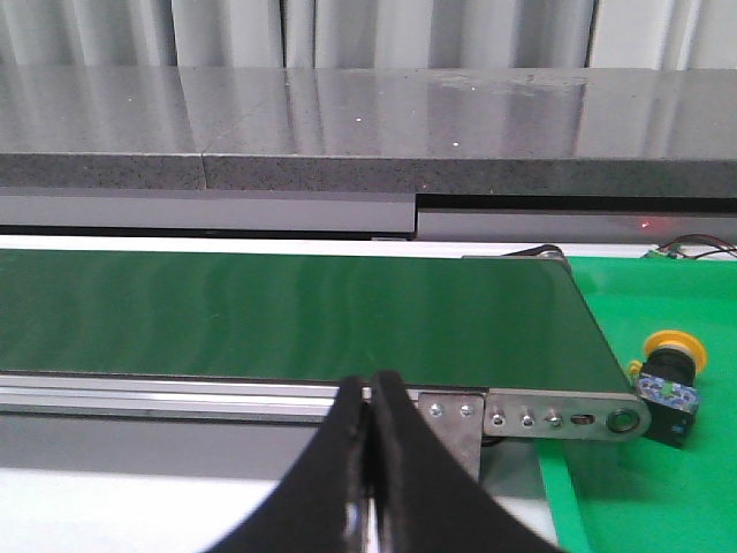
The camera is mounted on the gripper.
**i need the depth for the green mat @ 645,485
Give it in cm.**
31.6cm

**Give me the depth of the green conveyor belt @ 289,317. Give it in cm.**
35.8cm

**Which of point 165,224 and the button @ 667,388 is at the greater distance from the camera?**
point 165,224

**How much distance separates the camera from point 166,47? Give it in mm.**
1179mm

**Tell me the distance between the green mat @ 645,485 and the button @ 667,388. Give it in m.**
0.062m

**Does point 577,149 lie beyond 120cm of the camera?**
no

